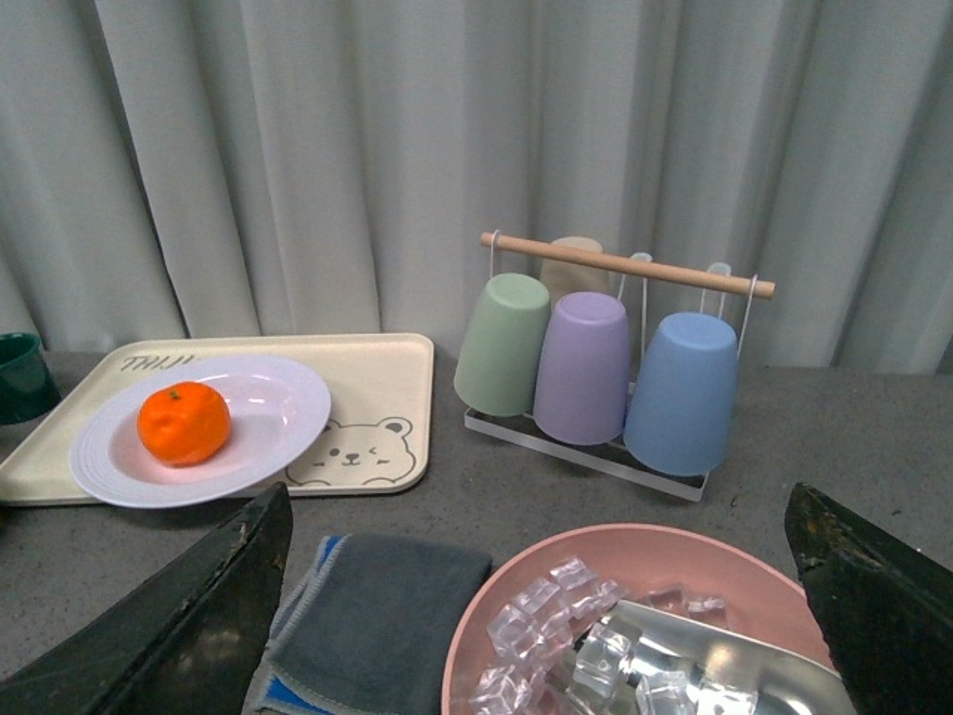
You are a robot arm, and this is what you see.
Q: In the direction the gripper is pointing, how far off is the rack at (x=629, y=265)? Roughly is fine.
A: Around 38 centimeters
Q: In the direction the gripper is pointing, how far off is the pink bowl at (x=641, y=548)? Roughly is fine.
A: Around 15 centimeters
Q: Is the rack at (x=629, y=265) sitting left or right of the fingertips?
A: Right
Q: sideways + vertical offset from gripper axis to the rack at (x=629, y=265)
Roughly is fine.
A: 11 centimeters to the right, 10 centimeters down
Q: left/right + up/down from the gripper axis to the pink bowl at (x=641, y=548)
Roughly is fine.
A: 8 centimeters to the right, 18 centimeters down
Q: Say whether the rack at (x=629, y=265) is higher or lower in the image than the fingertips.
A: Higher
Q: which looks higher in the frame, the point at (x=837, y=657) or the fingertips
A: The fingertips
